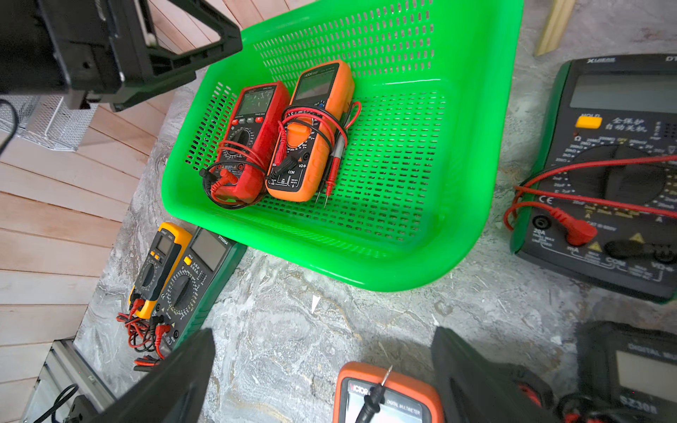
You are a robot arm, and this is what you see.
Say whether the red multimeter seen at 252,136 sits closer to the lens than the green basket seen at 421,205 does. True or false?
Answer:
False
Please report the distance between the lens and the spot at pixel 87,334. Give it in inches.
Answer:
About 19 in
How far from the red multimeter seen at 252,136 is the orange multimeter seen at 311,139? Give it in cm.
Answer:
About 9 cm
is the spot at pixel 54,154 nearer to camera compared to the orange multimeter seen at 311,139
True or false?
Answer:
False
